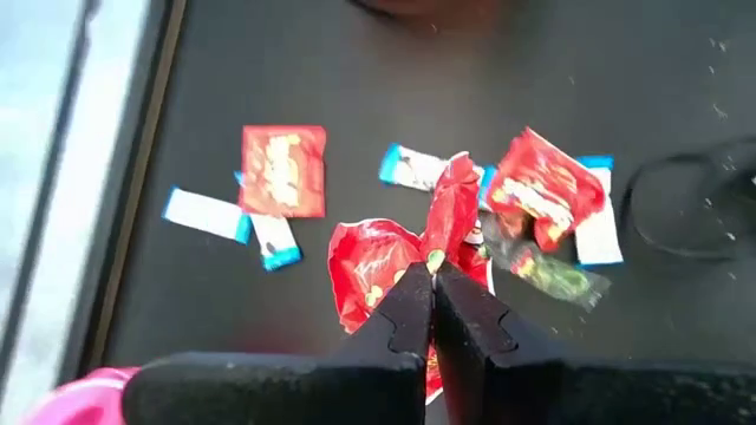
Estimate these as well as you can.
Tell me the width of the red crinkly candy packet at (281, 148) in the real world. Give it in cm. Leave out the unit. 7.5
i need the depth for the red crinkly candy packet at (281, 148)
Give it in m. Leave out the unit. 0.350
